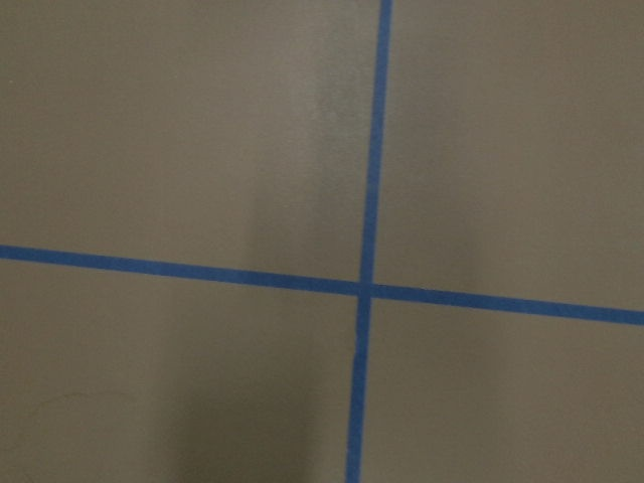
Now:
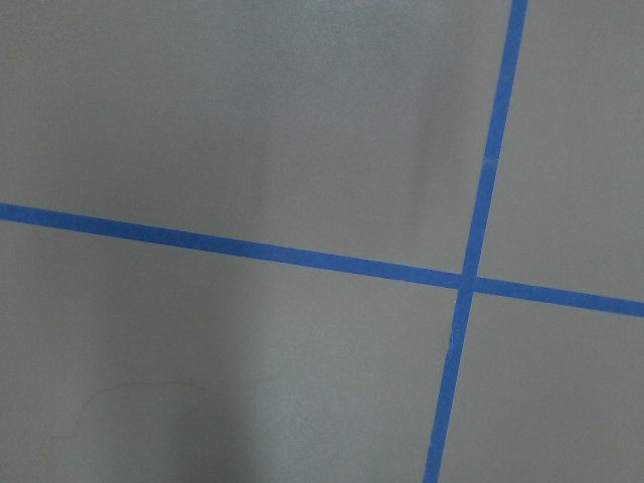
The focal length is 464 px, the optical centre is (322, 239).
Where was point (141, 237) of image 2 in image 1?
[89, 266]
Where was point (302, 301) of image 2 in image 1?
[221, 313]
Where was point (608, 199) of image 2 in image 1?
[482, 211]
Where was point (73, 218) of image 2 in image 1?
[38, 254]
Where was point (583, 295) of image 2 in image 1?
[473, 295]
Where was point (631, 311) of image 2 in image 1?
[523, 308]
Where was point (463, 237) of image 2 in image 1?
[357, 251]
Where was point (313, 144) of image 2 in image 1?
[227, 184]
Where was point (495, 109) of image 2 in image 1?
[373, 147]
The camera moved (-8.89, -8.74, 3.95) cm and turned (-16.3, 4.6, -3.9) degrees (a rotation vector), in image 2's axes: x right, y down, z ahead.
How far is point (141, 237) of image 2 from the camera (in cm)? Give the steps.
In image 1: (89, 266)
Lens distortion: small
Without the rotation = (89, 266) rotated by (16.3, -4.6, 3.9) degrees = (35, 111)
Disparity in y = 111 - 237 = -126 px
Pixels from centre = 111 - 239 = -128 px
Depth = (focal length * move down - pixels from centre * move ahead) / disparity = (464 * (-8.74) - (-128) * 3.95) / (-126) = (-4055.36 - (-505.6)) / (-126) = -3549.76 / (-126) = 28.2 cm
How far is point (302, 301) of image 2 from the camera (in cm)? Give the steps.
In image 1: (221, 313)
Lens distortion: small
Without the rotation = (221, 313) rotated by (16.3, -4.6, 3.9) degrees = (181, 172)
Disparity in y = 172 - 301 = -129 px
Pixels from centre = 172 - 239 = -67 px
Depth = (focal length * move down - pixels from centre * move ahead) / disparity = (464 * (-8.74) - (-67) * 3.95) / (-129) = (-4055.36 - (-264.65)) / (-129) = -3790.71 / (-129) = 29.4 cm
